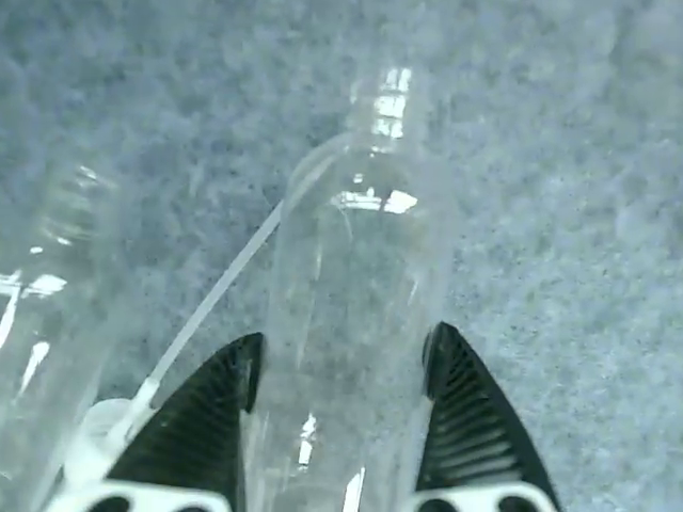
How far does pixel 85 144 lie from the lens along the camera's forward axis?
0.406ft

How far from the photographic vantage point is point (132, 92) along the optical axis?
12.2cm

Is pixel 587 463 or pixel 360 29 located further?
pixel 587 463

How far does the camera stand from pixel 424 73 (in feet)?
0.407

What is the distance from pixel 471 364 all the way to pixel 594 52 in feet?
0.282

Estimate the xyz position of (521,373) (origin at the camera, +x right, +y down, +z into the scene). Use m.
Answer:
(0.050, 0.035, 0.146)

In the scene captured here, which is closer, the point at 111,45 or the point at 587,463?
the point at 111,45

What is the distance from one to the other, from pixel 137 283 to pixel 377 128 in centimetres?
7.8

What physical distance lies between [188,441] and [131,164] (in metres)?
0.075

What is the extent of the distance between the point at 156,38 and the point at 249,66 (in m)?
0.023

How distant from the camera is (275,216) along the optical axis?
0.428 feet

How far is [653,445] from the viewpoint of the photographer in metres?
0.155

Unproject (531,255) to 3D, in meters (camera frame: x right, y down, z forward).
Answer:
(0.051, 0.000, 0.137)

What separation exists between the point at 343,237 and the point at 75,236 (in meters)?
0.072

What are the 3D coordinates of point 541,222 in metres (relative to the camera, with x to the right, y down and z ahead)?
(0.052, -0.010, 0.135)

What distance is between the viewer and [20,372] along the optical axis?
0.139 metres

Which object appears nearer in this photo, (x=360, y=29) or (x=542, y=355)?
(x=360, y=29)

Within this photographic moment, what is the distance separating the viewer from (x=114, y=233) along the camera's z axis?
5.11 inches

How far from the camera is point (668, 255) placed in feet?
0.455

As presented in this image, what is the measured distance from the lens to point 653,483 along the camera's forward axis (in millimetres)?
160

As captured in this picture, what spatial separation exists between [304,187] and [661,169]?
0.097m
